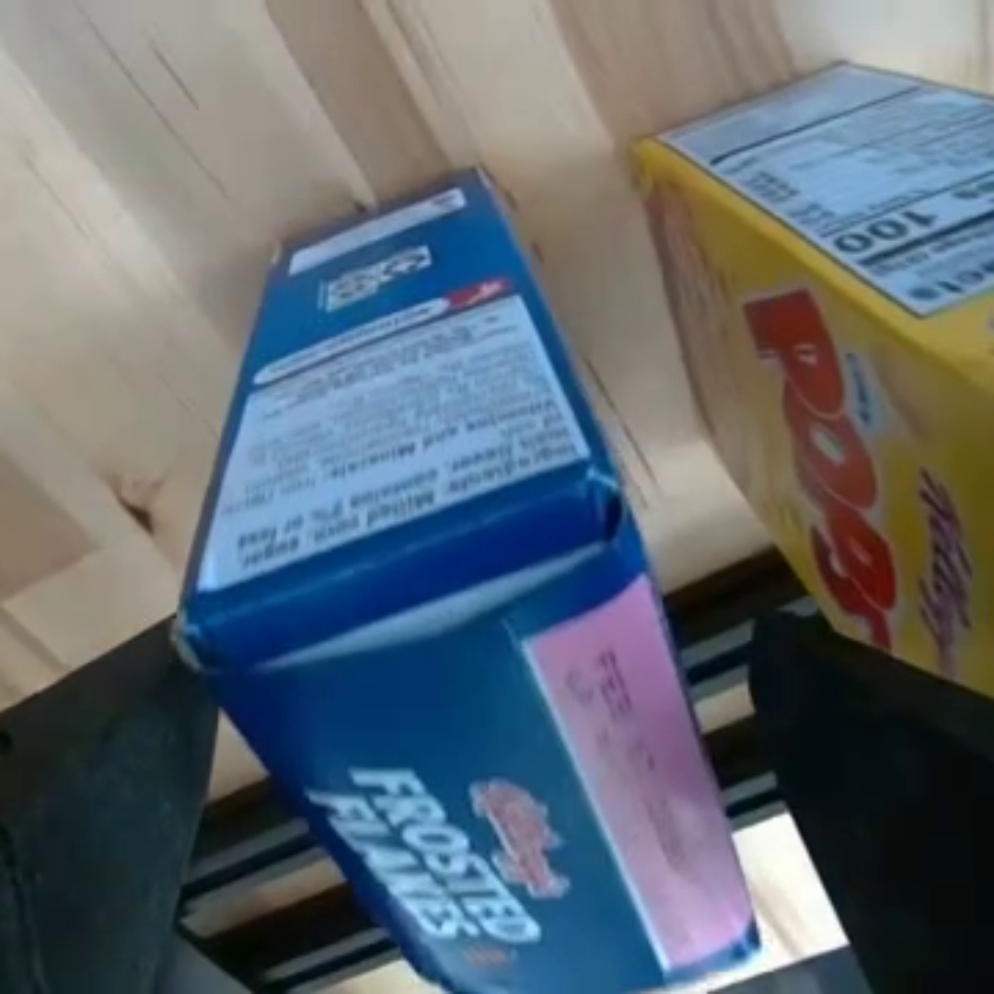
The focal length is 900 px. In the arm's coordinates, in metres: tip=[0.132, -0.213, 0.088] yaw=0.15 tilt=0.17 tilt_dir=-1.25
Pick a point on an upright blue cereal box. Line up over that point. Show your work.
Upright blue cereal box: at (440, 597)
Going straight down, the gripper lands at: (502, 650)
Gap right in the picture: about -0.009 m
Gap up in the picture: about 0.027 m
Picture right, in the arm's axes = (cos(yaw), sin(yaw)) = (cos(0.15), sin(0.15)) = (0.989, 0.149)
Picture up, in the arm's axes = (-sin(yaw), cos(yaw)) = (-0.149, 0.989)
Move = gap right * picture right + gap up * picture up = -0.009 * (0.989, 0.149) + 0.027 * (-0.149, 0.989) = (-0.013, 0.025) m
New position = tip + move = (0.132, -0.213) + (-0.013, 0.025) = (0.119, -0.188) m
Length of the move = sqrt((-0.013)^2 + 0.025^2) = 0.028 m
Lined up before moving (within 0.02 m)? 0.028 >= 0.02, so no
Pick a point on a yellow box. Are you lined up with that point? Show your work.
Yellow box: at (976, 329)
Going straight down, the gripper lands at: (502, 650)
Gap right in the picture: about 0.041 m
Gap up in the picture: about 0.042 m
Picture right, in the arm's axes = (cos(yaw), sin(yaw)) = (cos(0.15), sin(0.15)) = (0.989, 0.149)
Picture up, in the arm's axes = (-sin(yaw), cos(yaw)) = (-0.149, 0.989)
Move = gap right * picture right + gap up * picture up = 0.041 * (0.989, 0.149) + 0.042 * (-0.149, 0.989) = (0.034, 0.048) m
New position = tip + move = (0.132, -0.213) + (0.034, 0.048) = (0.166, -0.165) m
Length of the move = sqrt(0.034^2 + 0.048^2) = 0.059 m
Lined up (within 0.02 m)? 0.059 >= 0.02, so no
